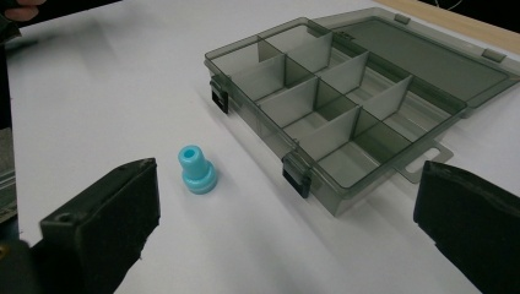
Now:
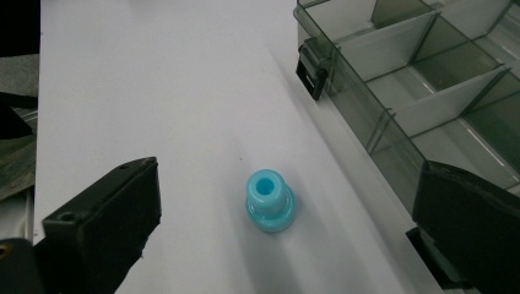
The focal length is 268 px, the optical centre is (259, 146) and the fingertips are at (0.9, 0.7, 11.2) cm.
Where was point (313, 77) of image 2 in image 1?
[220, 98]
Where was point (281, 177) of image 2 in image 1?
[200, 149]
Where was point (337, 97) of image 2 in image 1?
[240, 110]
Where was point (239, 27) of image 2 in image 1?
[172, 78]
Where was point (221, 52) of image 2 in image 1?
[160, 94]
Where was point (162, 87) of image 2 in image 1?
[118, 121]
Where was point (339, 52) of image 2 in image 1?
[230, 80]
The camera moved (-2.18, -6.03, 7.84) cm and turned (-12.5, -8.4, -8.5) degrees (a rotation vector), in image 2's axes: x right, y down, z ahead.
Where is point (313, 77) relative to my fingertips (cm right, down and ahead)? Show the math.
Match in image 1: (220, 98)
Lens distortion: small
With the camera's turn undone = (220, 98) rotated by (12.5, 8.4, 8.5) degrees = (271, 32)
Parallax in y = 32 - 77 = -45 px
Pixels from centre = 32 - 146 = -114 px
Depth = (focal length * move down - pixels from centre * move ahead) / parallax = (268 * (-6.03) - (-114) * 7.84) / (-45) = (-1616.04 - (-893.76)) / (-45) = -722.28 / (-45) = 16.1 cm
Right of the camera = (x - centre x) * depth / focal length = (313 - 259) * 16.1 / 268 = 3.2 cm
Down from the camera = (y - centre y) * depth / focal length = (77 - 146) * 16.1 / 268 = -4.1 cm
Offset = (right, down, depth) - fingertips = (3.2, -4.1, 16.1) - (0.9, 0.7, 11.2) = (2.3, -4.8, 4.9) cm
Would closing now pinch that exact spot? no
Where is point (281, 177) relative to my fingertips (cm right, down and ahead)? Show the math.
Match in image 1: (200, 149)
Lens distortion: small
With the camera's turn undone = (200, 149) rotated by (12.5, 8.4, 8.5) degrees = (244, 84)
Parallax in y = 84 - 177 = -93 px
Pixels from centre = 84 - 146 = -62 px
Depth = (focal length * move down - pixels from centre * move ahead) / parallax = (268 * (-6.03) - (-62) * 7.84) / (-93) = (-1616.04 - (-486.08)) / (-93) = -1129.96 / (-93) = 12.2 cm
Right of the camera = (x - centre x) * depth / focal length = (281 - 259) * 12.2 / 268 = 1.0 cm
Down from the camera = (y - centre y) * depth / focal length = (177 - 146) * 12.2 / 268 = 1.4 cm
Offset = (right, down, depth) - fingertips = (1.0, 1.4, 12.2) - (0.9, 0.7, 11.2) = (0.1, 0.7, 1.0) cm
Would closing now pinch that exact spot? maybe
